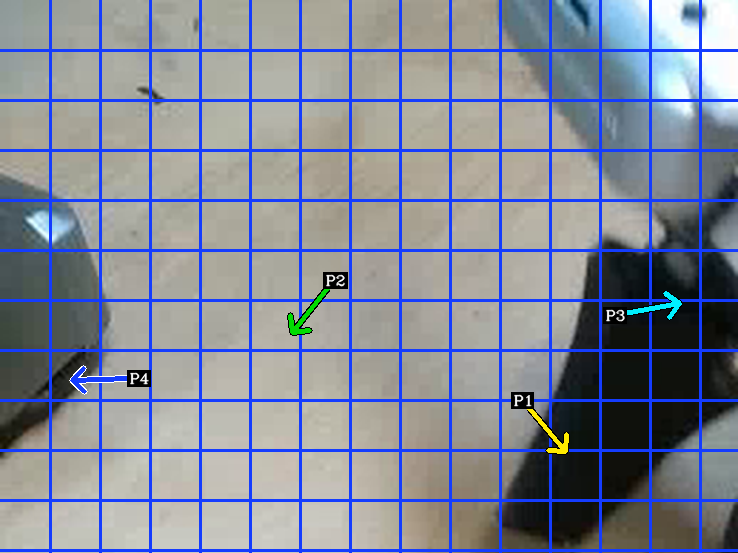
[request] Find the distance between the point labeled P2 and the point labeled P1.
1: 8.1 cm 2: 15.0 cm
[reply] 2
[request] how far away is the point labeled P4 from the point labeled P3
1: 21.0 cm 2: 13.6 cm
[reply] 1
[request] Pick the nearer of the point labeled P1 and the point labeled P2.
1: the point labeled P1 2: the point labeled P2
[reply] 1
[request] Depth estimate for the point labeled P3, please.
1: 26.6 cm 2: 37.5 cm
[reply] 2
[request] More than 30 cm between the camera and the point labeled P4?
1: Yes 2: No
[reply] 1
